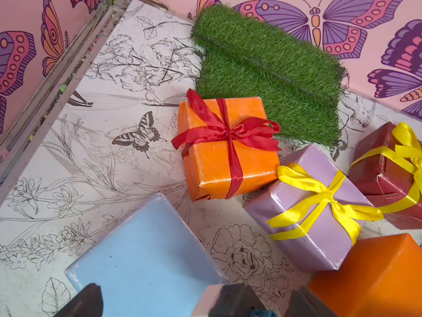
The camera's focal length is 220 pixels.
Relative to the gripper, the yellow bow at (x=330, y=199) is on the right.
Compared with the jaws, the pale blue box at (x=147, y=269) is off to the left.
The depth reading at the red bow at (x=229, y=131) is 13 in.
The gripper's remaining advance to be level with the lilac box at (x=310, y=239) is 6 in.
